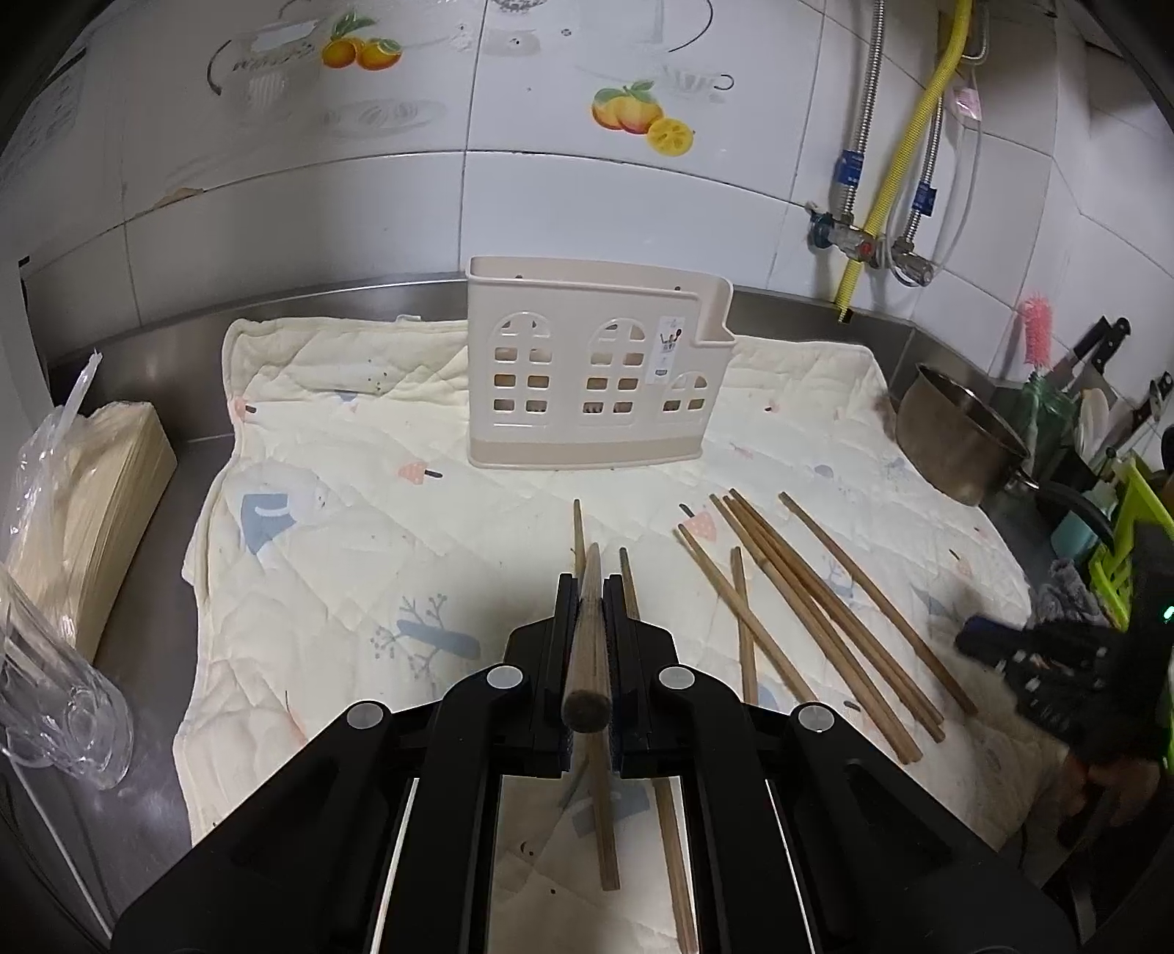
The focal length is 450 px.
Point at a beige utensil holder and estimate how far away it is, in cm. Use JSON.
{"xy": [594, 366], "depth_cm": 29.0}
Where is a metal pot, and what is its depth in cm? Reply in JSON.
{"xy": [954, 434], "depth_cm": 35.7}
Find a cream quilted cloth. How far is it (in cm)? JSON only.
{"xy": [352, 529], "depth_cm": 26.1}
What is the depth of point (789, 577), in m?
0.275
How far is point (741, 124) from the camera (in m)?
0.318
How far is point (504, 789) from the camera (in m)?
0.163
